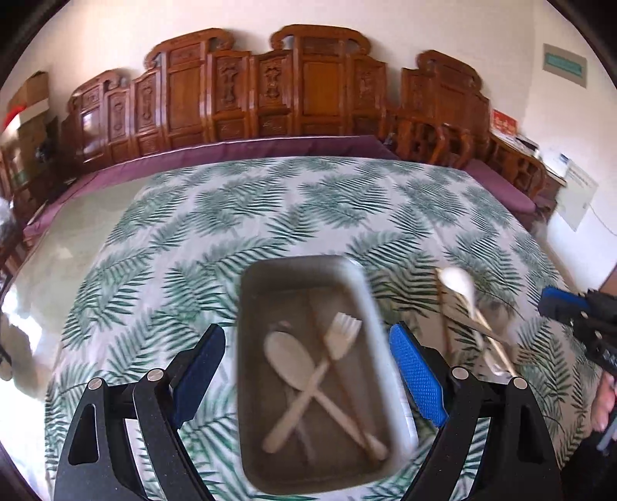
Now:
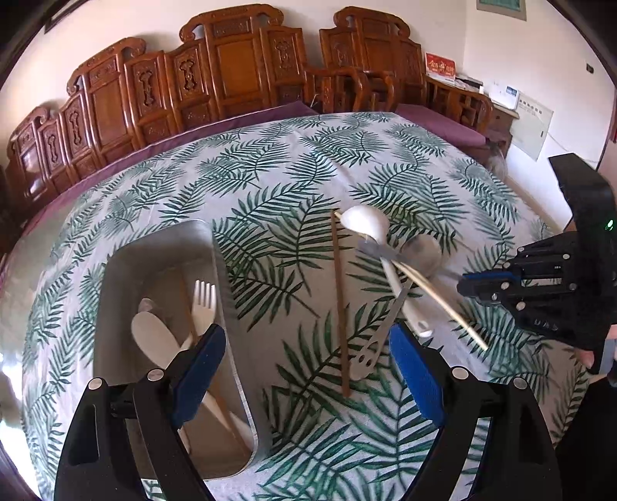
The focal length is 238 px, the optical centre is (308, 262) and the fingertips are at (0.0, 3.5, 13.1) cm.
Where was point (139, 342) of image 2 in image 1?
[274, 361]
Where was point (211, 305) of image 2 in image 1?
[350, 336]
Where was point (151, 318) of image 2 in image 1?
[290, 339]
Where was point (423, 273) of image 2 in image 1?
[495, 333]
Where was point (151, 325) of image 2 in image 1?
[289, 346]
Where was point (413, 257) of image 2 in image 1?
[492, 320]
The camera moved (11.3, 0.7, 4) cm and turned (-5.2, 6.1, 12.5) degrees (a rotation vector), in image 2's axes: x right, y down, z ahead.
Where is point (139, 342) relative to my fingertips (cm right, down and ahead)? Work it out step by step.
Match in image 1: (274, 361)
Lens distortion: too large to triangulate
Depth ≈ 15.8 cm
Right of the camera ≈ -14.5 cm
Down from the camera ≈ 6.9 cm
From the fingertips = (right, down, depth) - fingertips = (-14.5, 6.9, 15.8) - (0.0, 3.5, 13.1) = (-14.5, 3.4, 2.7) cm
Would the fingertips close on that exact spot? no
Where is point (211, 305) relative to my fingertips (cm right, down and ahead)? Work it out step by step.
Match in image 1: (350, 336)
Lens distortion: too large to triangulate
Depth ≈ 19.1 cm
Right of the camera ≈ -8.3 cm
Down from the camera ≈ 3.7 cm
From the fingertips = (right, down, depth) - fingertips = (-8.3, 3.7, 19.1) - (0.0, 3.5, 13.1) = (-8.3, 0.2, 6.0) cm
Would the fingertips close on that exact spot? no
